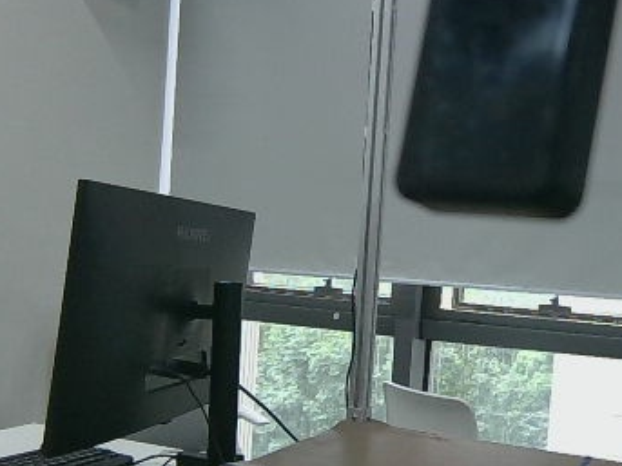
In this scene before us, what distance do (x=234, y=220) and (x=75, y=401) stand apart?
459mm

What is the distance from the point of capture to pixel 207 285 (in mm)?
1289

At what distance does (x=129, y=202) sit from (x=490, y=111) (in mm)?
991

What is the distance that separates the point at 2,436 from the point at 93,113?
1.256 m

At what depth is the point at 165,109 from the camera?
9.555ft

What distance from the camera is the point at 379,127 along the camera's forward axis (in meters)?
1.393

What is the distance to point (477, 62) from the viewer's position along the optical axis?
0.313 feet

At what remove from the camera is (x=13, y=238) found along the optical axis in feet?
7.776

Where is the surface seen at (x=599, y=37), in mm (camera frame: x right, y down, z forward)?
(32, -22, 93)

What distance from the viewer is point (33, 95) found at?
7.937 feet

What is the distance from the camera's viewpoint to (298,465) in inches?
43.12

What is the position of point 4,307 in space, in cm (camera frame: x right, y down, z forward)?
(-80.9, 20.1, 235.3)

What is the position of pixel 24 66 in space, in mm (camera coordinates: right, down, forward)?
(-755, -441, 2386)

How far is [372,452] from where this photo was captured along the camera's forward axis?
3.867 feet

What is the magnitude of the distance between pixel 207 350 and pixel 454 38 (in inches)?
48.85

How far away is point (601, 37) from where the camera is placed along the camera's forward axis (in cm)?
9.4

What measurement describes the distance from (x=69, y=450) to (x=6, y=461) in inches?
16.93
